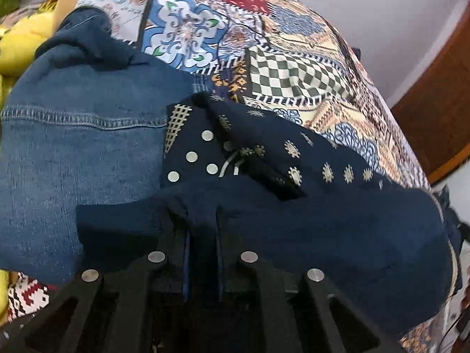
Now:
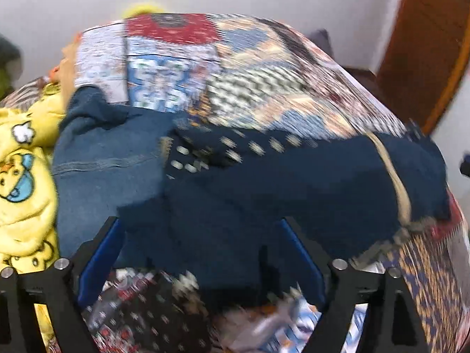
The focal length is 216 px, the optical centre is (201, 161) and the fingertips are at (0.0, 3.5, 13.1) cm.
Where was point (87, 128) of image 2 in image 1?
[71, 62]
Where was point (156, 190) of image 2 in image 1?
[145, 182]
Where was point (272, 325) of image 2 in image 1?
out of view
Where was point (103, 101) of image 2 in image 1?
[103, 29]
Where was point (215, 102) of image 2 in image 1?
[253, 79]
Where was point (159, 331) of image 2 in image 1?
out of view
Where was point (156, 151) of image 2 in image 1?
[158, 119]
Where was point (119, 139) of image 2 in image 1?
[110, 88]
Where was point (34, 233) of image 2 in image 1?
out of view
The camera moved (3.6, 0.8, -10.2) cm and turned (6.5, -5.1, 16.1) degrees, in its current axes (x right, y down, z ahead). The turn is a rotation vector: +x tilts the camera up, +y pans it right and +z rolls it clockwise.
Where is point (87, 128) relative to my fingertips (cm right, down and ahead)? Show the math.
Match in image 1: (71, 62)
Lens distortion: too large to triangulate
Estimated depth ≈ 30.5 cm
Right of the camera ≈ -18.0 cm
Down from the camera ≈ -5.3 cm
Offset = (right, down, depth) - fingertips = (-18.0, -5.3, 30.5) - (0.0, 3.5, 13.1) = (-18.0, -8.8, 17.4) cm
Would the fingertips close on that exact spot? no
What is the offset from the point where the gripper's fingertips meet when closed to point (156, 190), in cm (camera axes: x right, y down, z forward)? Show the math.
Match in image 1: (145, 182)
Lens distortion: small
With the camera's turn undone = (145, 182) rotated by (-6.5, 5.1, -16.1) degrees = (175, 218)
Parallax in y = 218 - 190 = 28 px
Pixels from centre = 218 - 161 = 57 px
Depth = (focal length * move down - pixels from centre * move ahead) / parallax = (216 * 0.8 - 57 * (-10.2)) / 28 = (172.8 - (-581.4)) / 28 = 754.2 / 28 = 26.9 cm
Right of the camera = (x - centre x) * depth / focal length = (156 - 201) * 26.9 / 216 = -5.6 cm
Down from the camera = (y - centre y) * depth / focal length = (190 - 161) * 26.9 / 216 = 3.6 cm
Offset = (right, down, depth) - fingertips = (-5.6, 3.6, 26.9) - (0.0, 3.5, 13.1) = (-5.6, 0.1, 13.8) cm
Would the fingertips close on that exact spot? no
